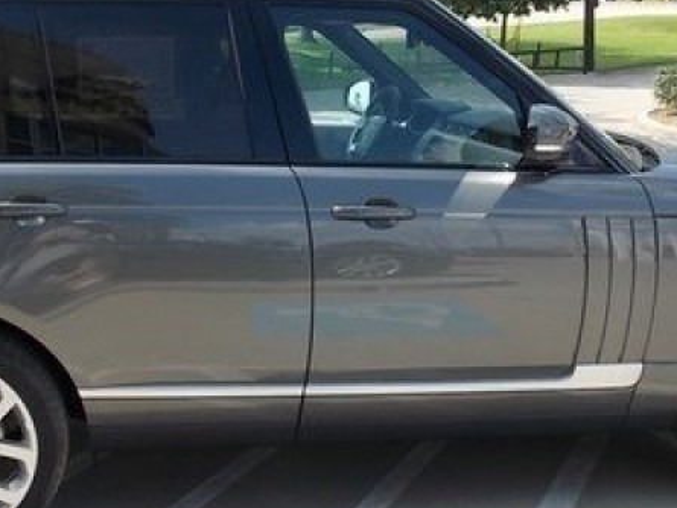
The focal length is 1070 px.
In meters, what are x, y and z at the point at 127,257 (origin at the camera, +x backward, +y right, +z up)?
(-3.21, -0.64, -0.01)

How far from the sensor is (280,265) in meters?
3.30

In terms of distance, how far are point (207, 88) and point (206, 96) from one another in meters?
0.03

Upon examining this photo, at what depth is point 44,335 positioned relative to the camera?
3226 millimetres

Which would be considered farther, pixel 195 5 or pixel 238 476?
pixel 238 476

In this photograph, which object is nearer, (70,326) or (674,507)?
(70,326)

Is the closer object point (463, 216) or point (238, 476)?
point (463, 216)

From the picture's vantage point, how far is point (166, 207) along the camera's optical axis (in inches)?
127

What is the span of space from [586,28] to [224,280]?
78.3ft

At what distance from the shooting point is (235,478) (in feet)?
13.3

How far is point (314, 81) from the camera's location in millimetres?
3548

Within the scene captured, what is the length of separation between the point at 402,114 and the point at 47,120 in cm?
124

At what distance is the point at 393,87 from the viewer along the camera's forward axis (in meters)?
3.84

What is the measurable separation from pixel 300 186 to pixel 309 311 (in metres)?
0.39

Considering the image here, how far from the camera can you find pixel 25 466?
10.8ft

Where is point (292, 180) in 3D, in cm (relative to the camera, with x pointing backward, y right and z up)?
(-333, -15, 23)

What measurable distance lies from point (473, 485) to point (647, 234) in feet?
3.75

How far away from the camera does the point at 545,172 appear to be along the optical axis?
11.6ft

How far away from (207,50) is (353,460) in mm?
1747

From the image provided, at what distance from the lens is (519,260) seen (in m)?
3.47

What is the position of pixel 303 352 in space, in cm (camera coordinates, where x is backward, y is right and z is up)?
(-339, -11, -31)
